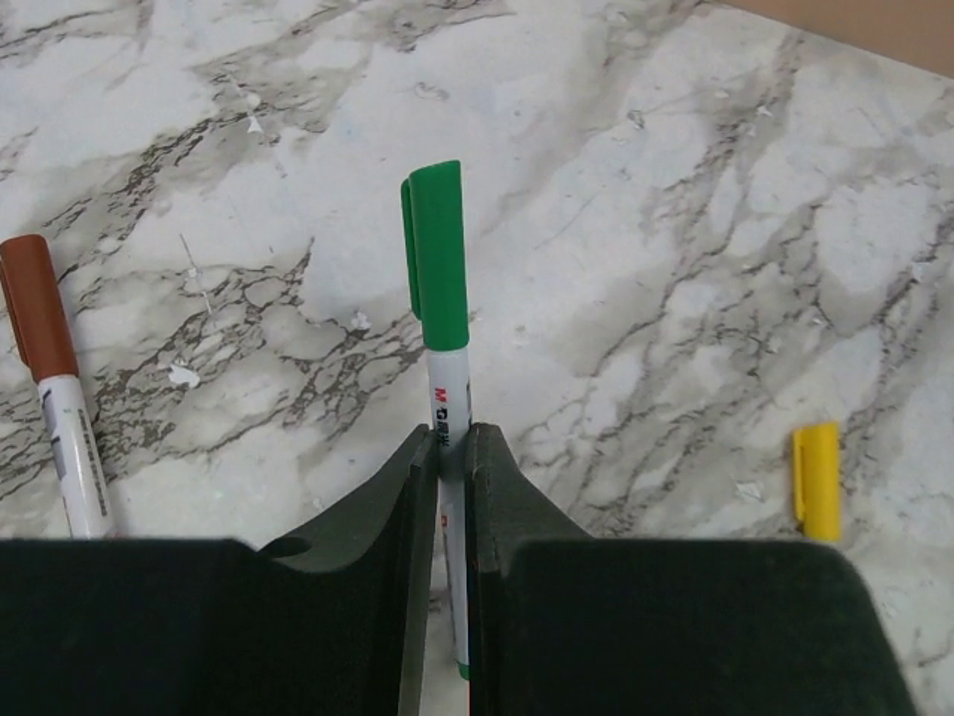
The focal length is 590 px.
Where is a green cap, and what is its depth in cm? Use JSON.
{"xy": [433, 202], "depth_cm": 12.5}
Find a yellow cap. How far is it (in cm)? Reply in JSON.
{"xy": [816, 440], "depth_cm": 20.3}
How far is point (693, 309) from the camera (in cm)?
21.3
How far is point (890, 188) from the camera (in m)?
0.242
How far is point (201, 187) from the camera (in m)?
0.186
